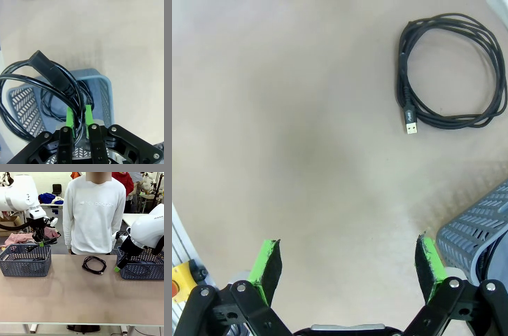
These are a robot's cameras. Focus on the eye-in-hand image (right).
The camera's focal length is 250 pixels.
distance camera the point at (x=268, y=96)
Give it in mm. Its depth is about 318 mm.
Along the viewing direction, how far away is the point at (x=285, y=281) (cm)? The point at (x=285, y=281) sits about 30.6 cm away.
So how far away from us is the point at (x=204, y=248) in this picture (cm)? The depth is 31.2 cm.
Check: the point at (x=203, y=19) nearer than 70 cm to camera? yes
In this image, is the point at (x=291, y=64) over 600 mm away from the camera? no
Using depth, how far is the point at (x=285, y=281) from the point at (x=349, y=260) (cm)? Best guess: 9.0 cm.
